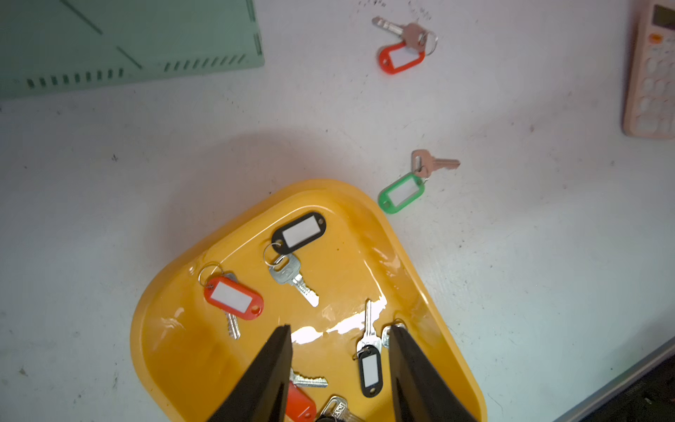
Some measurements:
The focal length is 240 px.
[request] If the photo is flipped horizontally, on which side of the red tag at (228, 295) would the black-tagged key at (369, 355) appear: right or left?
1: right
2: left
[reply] 2: left
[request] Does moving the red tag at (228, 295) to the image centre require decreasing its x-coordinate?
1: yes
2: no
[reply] 2: no
